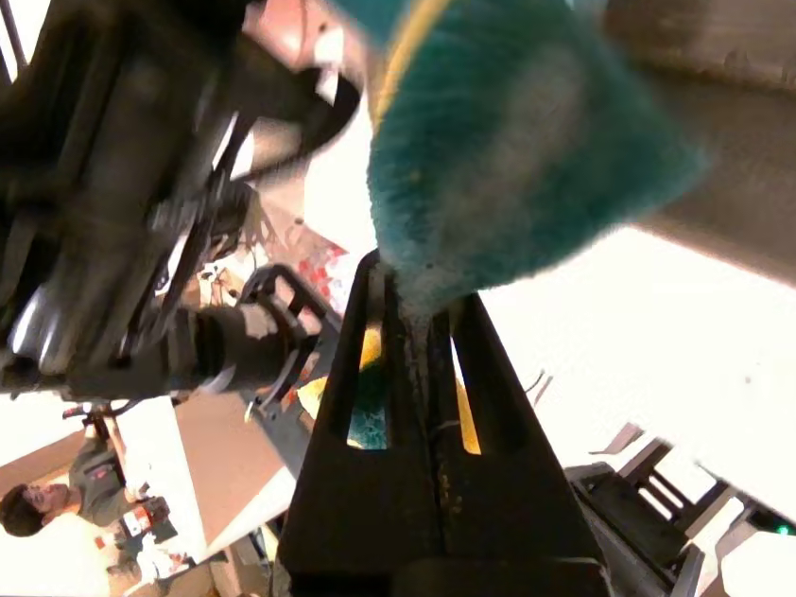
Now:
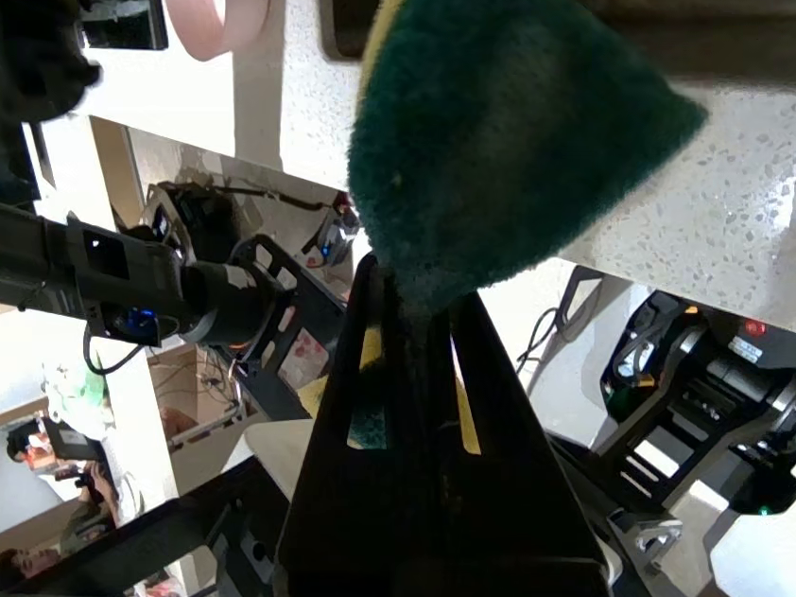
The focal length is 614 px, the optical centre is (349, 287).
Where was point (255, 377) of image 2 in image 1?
[275, 420]
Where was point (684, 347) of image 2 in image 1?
hidden
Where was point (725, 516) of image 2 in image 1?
[742, 530]
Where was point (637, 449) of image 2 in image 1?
[659, 469]
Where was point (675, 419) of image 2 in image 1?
hidden
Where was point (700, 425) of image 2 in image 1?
hidden
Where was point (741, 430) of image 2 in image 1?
hidden
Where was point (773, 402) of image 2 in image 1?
out of view
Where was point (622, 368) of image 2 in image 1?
hidden
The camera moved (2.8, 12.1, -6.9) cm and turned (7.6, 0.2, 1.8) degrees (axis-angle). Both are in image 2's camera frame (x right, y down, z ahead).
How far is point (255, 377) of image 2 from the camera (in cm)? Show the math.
Same point in image 1: (275, 420)
Lens distortion: small
Corrected for the turn = (275, 420) rotated by (-7.6, -0.2, -1.8) degrees = (276, 511)
Parallax in y = 511 - 377 = 134 px
Pixels from centre = 511 - 287 = 224 px
Depth = (focal length · move down - pixels from centre · move ahead) / parallax = (614 · 12.1 - 224 · (-6.9)) / 134 = (7429.4 - (-1545.6)) / 134 = 8975 / 134 = 67.0 cm
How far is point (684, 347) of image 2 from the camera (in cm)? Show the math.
Same point in image 1: hidden, so can't triangulate
Estimated depth ≈ 95.8 cm
